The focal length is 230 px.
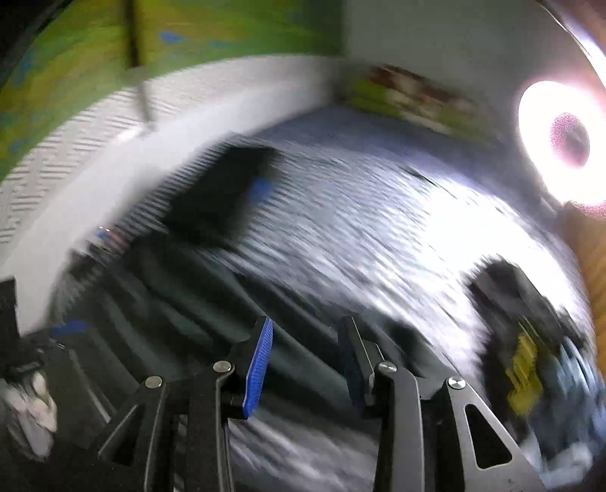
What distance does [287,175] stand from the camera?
2.033ft

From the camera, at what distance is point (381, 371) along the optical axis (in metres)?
0.070

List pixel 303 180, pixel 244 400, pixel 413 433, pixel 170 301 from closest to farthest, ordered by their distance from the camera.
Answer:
1. pixel 413 433
2. pixel 244 400
3. pixel 170 301
4. pixel 303 180

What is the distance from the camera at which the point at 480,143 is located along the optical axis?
0.801 meters

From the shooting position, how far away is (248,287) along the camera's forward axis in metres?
0.383

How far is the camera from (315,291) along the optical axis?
374 mm

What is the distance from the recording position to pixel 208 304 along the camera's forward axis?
361mm

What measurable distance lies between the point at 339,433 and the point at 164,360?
273 mm

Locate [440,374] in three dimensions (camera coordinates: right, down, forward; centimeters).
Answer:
(18.8, 15.6, 25.4)

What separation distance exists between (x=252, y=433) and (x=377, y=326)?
23.1 cm

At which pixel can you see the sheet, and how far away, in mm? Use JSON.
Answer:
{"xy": [379, 235], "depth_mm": 448}

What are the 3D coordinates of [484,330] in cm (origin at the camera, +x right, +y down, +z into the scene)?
(30.5, 11.7, 29.2)

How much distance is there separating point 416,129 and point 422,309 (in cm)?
101.6

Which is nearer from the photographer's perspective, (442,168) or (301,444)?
(301,444)

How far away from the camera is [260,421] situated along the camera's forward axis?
24.5 cm

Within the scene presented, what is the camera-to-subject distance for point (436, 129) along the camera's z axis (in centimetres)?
89.9

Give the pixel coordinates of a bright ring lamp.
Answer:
(564, 140)

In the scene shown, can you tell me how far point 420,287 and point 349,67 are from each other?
140.1cm

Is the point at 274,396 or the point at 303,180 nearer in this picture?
the point at 274,396
